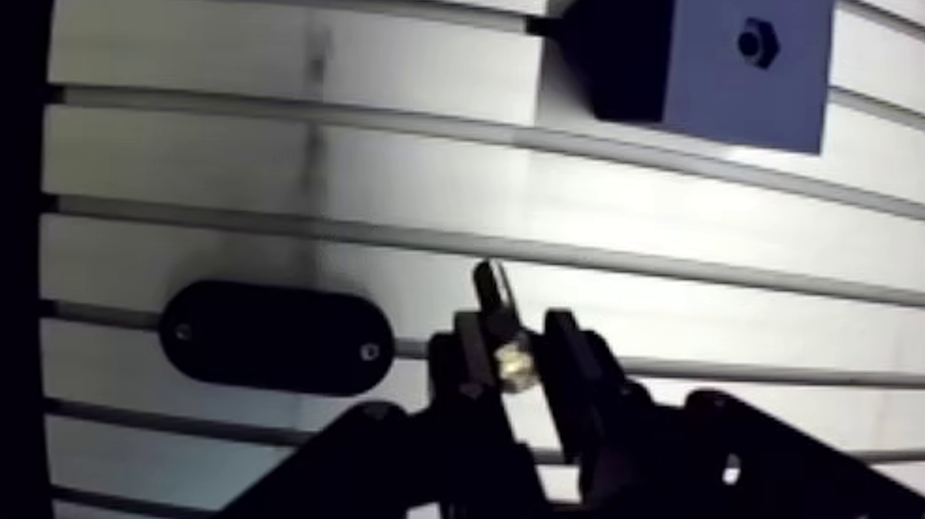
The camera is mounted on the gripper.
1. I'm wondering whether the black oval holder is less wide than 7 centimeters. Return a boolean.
True
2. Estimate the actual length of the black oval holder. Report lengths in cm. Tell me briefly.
My estimate is 10.5 centimeters.
